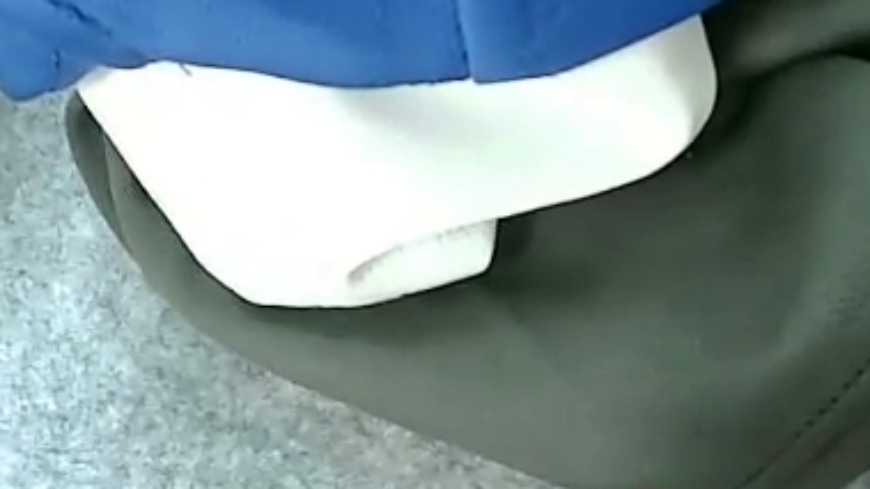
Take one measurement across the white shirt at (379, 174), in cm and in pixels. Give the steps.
Actual span ≈ 8.4 cm
Edges: (150, 194), (685, 148)
Span in pixels = √((685 - 150)² + (194 - 148)²) = 537 px
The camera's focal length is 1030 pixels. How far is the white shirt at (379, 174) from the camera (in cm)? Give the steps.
Distance from the camera = focal length × actual span / span in pixels = 1030 × 8.4 / 537 = 16.1 cm
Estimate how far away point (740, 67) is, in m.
0.160
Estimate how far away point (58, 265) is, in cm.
24.1
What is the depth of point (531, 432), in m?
0.159
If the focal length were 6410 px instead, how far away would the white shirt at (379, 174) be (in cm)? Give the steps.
Distance from the camera = focal length × actual span / span in pixels = 6410 × 8.4 / 537 = 100.3 cm
